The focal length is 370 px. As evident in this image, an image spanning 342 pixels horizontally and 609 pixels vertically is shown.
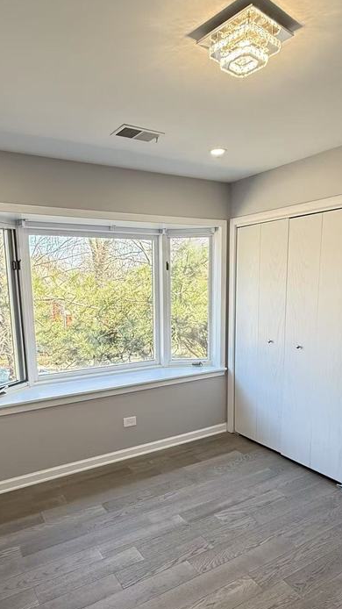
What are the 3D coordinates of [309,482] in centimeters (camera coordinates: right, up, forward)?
(108, -139, 277)

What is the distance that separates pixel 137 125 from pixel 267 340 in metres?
2.00

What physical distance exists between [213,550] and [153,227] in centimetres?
268

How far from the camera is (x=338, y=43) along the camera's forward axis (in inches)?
61.9

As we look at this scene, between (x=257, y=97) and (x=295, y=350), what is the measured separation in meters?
1.86

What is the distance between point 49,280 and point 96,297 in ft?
1.45

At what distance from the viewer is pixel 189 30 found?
57.8 inches

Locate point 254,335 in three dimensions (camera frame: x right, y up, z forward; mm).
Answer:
(769, -311, 3428)

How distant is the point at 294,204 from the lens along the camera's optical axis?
3043mm

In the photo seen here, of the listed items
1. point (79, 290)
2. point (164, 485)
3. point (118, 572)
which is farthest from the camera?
point (79, 290)

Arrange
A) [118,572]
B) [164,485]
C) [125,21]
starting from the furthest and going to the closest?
[164,485] > [118,572] > [125,21]

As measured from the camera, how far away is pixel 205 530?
7.13ft

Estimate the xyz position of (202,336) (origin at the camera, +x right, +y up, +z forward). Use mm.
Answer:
(315, -356, 3804)

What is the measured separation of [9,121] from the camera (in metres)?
2.16

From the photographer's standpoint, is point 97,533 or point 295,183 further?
point 295,183

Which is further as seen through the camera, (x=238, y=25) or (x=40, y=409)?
(x=40, y=409)

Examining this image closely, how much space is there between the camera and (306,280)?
294 cm

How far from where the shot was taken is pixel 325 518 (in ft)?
7.64

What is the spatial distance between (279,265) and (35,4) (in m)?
2.39

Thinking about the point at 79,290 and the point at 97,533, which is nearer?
the point at 97,533

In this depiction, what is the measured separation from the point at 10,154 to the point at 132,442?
2465 mm

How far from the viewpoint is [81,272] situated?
3.24 m

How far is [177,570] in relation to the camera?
1843mm
